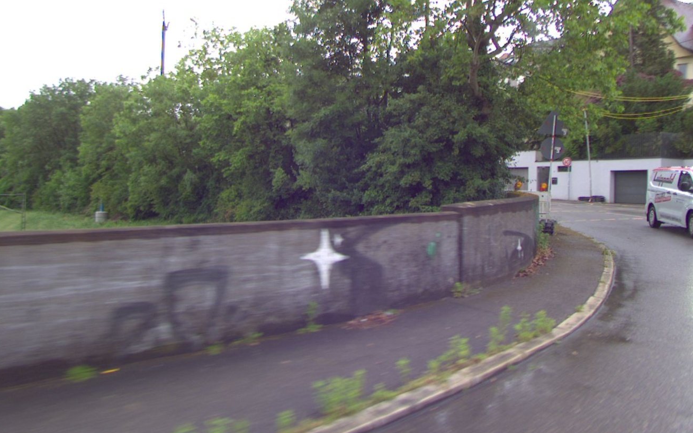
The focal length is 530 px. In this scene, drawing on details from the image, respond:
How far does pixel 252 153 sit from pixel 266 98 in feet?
10.1

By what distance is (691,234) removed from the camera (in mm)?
14995

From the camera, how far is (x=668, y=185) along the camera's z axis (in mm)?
16927

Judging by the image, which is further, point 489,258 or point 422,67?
point 422,67

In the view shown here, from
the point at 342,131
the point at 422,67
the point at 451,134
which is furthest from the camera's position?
the point at 342,131

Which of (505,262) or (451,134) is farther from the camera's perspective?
(451,134)

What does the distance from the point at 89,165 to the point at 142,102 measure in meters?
16.3

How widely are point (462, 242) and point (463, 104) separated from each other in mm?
8244

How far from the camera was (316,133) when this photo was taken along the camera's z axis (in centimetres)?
2126

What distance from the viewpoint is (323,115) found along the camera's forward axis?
58.8ft

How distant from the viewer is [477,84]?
15.2m

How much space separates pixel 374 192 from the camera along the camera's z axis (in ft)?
58.2

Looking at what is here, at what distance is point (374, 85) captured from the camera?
1789 centimetres

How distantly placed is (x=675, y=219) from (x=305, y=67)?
1329cm

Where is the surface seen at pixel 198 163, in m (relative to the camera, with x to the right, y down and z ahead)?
(-10.96, -3.78, 38.16)

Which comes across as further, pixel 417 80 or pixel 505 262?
pixel 417 80

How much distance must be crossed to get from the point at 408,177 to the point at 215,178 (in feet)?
82.6

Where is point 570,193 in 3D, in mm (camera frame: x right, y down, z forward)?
(15699, -1608, 37701)

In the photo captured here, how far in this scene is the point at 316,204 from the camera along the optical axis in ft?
92.8

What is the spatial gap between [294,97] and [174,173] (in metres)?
20.6

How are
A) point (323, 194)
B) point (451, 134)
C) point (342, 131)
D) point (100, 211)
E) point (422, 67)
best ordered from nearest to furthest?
point (451, 134), point (422, 67), point (342, 131), point (323, 194), point (100, 211)

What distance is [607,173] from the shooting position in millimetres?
35205

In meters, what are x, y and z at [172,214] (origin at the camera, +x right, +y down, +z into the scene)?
(-14.04, -0.15, 41.77)
